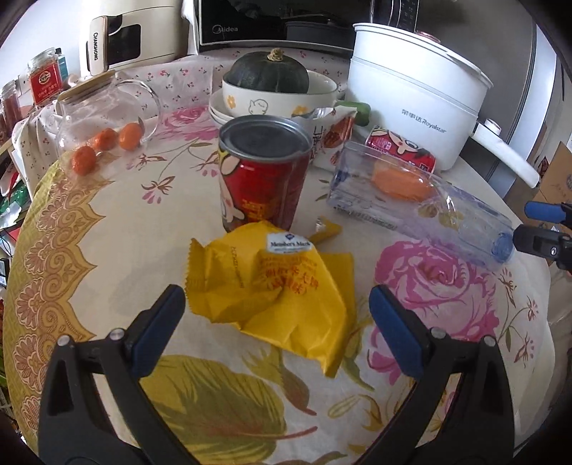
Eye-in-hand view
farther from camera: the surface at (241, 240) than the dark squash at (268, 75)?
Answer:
Nope
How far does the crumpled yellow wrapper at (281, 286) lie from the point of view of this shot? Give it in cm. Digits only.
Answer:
11.8
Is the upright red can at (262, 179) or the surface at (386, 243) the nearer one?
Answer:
upright red can at (262, 179)
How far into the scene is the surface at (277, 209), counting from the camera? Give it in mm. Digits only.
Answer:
127
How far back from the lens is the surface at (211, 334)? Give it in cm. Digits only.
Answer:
12.0
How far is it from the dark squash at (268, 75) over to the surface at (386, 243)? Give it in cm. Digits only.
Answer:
20.7
